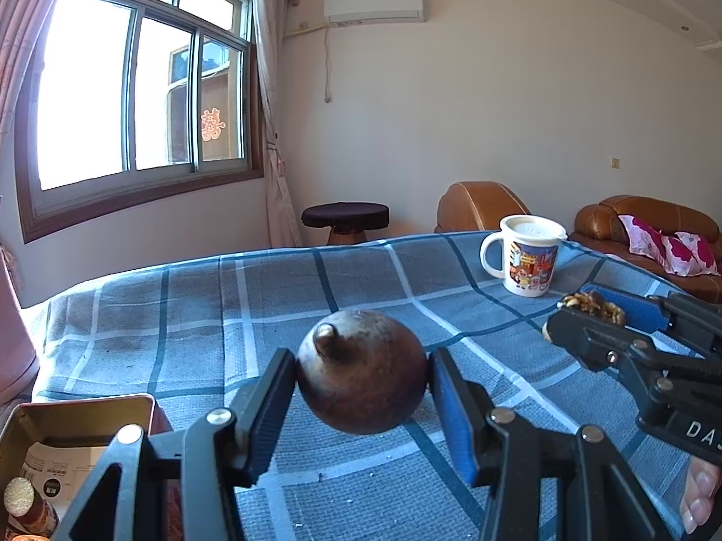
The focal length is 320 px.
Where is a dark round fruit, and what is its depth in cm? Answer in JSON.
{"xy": [363, 367], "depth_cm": 10.0}
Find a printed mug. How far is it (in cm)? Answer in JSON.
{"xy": [530, 238], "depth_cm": 36.9}
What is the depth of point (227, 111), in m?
1.916
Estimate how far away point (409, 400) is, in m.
0.104
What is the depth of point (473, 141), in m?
2.206
